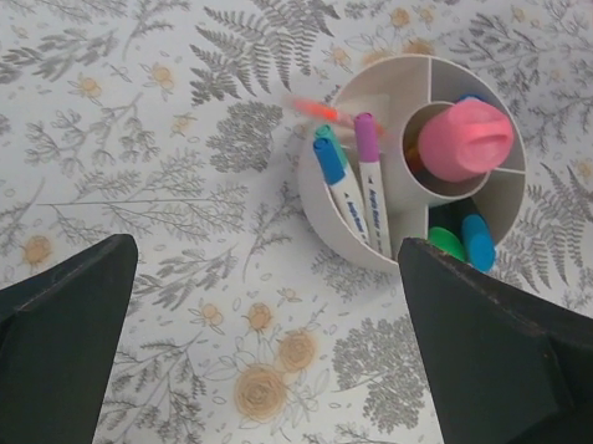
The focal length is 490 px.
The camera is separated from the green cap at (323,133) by 297mm.
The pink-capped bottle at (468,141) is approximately 52mm in width.
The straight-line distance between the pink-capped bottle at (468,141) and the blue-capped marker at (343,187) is 80mm.
